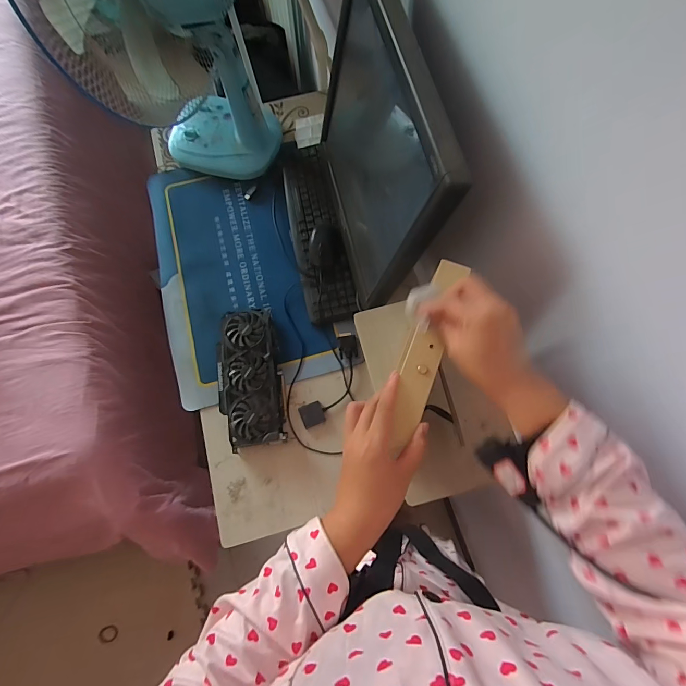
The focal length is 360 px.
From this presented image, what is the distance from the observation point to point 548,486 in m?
0.318

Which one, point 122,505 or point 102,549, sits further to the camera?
point 102,549

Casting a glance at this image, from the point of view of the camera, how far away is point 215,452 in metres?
0.714

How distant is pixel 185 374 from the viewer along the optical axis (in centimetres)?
76.7

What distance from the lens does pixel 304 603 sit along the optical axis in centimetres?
31.2

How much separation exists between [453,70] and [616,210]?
306mm

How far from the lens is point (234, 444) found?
2.331 feet

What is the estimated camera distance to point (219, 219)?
2.873ft

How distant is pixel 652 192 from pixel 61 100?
5.743 feet

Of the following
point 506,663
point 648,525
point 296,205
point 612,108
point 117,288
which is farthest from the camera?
point 117,288

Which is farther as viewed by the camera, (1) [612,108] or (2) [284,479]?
(2) [284,479]

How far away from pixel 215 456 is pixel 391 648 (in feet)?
1.826

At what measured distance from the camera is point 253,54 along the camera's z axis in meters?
1.340

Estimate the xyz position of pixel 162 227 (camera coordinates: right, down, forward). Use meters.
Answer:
(-0.436, -0.280, 0.881)

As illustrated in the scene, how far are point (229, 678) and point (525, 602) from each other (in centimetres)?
110.4

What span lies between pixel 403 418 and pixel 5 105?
165.8 cm

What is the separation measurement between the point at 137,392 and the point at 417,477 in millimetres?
984

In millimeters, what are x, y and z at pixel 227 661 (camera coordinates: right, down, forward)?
(-93, 256, 292)

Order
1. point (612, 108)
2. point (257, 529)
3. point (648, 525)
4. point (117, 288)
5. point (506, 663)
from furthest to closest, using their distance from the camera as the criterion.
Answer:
point (117, 288) → point (257, 529) → point (612, 108) → point (648, 525) → point (506, 663)

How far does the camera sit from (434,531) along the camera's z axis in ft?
4.602

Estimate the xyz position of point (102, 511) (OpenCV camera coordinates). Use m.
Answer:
(-0.603, 0.424, 0.913)

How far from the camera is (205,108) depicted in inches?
35.35

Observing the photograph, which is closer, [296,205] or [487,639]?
[487,639]
